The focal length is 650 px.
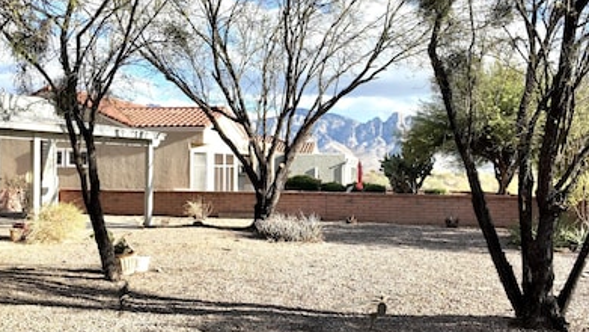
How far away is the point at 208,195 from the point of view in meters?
23.4

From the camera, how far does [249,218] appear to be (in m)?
22.4

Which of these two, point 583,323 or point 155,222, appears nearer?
point 583,323

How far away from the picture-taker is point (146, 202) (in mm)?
18862

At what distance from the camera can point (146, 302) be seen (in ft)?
27.0

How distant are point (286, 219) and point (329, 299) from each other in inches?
354

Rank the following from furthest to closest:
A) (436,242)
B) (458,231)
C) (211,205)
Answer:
(211,205) → (458,231) → (436,242)

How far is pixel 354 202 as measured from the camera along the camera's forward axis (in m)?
22.1

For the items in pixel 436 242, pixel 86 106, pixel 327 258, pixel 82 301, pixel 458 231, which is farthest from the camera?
pixel 458 231

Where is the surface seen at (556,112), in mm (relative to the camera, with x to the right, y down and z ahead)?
(2618, -534, 6387)

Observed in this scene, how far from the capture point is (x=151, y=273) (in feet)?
34.4

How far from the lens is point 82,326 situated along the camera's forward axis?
22.4 ft

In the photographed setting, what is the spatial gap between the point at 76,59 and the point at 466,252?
29.1 ft

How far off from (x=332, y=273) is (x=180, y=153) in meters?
15.7

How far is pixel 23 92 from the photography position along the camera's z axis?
10.3 metres

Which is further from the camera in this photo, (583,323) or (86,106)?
(86,106)

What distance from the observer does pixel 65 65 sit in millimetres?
9222

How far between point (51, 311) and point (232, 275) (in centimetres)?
337

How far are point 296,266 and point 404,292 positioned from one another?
2.83 metres

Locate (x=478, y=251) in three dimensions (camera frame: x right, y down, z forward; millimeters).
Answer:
(4065, 1882, 14233)

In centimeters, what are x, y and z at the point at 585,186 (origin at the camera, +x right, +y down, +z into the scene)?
(568, 40, 1247)

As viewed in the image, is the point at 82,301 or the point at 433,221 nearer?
the point at 82,301

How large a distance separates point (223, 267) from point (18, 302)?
384 centimetres
